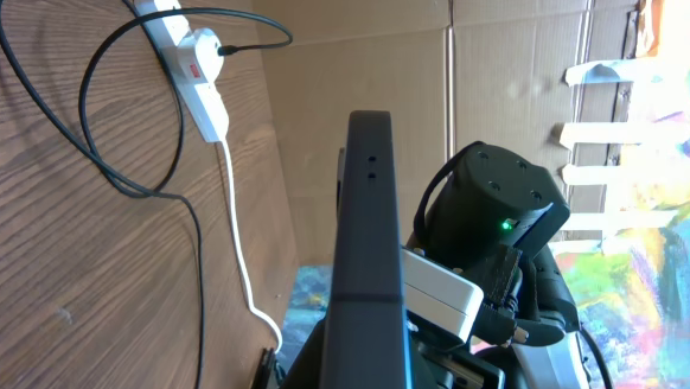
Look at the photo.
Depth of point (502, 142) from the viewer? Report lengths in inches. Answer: Approx. 39.0 inches
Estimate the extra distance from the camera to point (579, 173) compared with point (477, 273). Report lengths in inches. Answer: Approx. 33.2 inches
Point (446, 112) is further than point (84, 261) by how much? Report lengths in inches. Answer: Approx. 26.0 inches
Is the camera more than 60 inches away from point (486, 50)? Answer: No
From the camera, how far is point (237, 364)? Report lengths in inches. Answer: Approx. 23.2 inches
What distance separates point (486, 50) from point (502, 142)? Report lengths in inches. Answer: Approx. 9.1 inches
